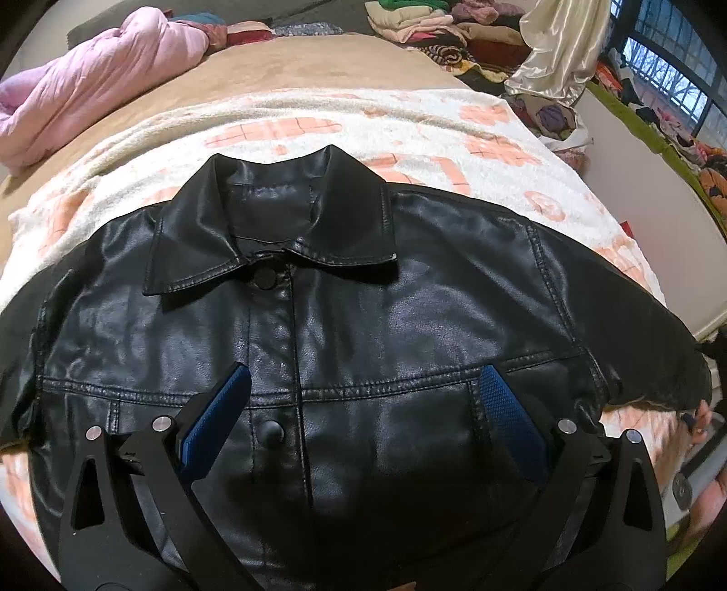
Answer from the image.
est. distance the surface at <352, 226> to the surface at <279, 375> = 0.109 m
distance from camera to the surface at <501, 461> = 0.126 m
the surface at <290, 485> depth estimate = 0.116 m
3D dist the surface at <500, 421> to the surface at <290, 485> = 0.108 m
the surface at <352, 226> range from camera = 0.190 m
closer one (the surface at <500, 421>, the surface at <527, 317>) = The surface at <500, 421>
